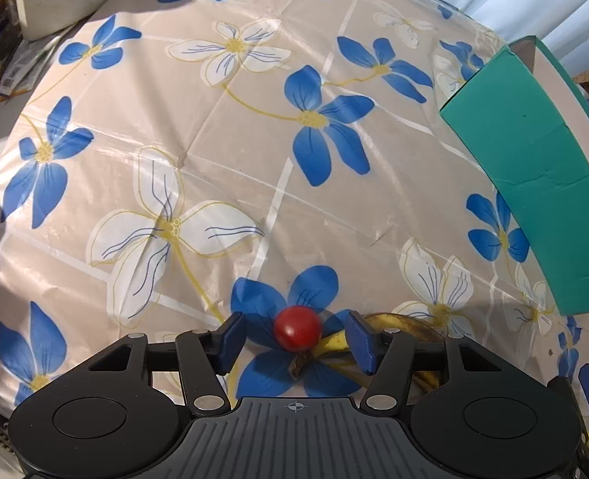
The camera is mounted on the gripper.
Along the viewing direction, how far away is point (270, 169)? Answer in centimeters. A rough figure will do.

Around 20 cm.

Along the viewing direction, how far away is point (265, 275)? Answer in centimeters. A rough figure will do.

Around 18 cm.

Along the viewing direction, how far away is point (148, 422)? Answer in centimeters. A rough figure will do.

Around 5 cm.

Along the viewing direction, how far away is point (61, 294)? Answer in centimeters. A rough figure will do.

Around 14 cm.

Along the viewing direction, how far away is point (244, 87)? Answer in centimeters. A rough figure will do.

Around 21 cm.

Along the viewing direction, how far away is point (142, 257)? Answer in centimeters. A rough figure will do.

Around 16 cm.

